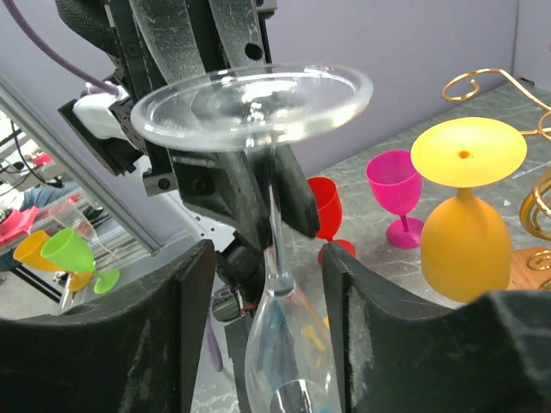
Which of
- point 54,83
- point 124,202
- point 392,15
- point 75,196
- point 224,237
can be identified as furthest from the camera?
point 75,196

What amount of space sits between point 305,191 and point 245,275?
19.17 inches

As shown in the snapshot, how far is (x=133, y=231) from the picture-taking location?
2.742 feet

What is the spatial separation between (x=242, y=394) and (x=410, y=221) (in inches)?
16.45

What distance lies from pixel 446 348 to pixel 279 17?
723mm

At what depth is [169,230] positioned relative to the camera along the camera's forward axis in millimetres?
890

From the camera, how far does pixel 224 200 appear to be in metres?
0.145

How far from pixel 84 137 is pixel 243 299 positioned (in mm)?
379

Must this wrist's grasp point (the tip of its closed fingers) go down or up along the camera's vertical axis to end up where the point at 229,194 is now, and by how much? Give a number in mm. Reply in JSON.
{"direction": "up", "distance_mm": 21}

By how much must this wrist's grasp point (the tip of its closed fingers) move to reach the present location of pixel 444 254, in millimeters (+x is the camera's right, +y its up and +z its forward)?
(151, -29, 156)

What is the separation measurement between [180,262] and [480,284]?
0.292 m

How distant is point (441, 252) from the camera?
12.14 inches

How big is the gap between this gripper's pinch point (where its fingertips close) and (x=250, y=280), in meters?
0.462

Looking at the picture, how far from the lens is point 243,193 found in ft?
0.377

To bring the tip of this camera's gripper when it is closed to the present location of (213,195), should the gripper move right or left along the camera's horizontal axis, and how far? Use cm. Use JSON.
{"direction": "left", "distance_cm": 2.8}

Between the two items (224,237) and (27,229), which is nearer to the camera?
(224,237)

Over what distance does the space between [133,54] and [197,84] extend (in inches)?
1.63

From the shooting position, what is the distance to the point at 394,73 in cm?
77.7

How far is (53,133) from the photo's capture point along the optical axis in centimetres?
67.7

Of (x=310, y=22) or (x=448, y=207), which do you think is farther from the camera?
(x=310, y=22)

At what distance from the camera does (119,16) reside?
0.470ft

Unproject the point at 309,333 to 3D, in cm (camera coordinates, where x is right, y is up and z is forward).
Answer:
(1.2, -5.5, 14.4)

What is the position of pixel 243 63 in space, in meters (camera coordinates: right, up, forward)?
(-0.017, 0.062, 0.149)

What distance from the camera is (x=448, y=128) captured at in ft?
0.881

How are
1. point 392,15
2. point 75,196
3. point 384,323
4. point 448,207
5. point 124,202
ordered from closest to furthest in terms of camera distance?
point 384,323 < point 448,207 < point 392,15 < point 124,202 < point 75,196

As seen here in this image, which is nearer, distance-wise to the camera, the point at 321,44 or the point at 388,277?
the point at 388,277

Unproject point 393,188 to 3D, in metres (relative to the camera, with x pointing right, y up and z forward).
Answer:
(0.166, 0.024, 0.506)
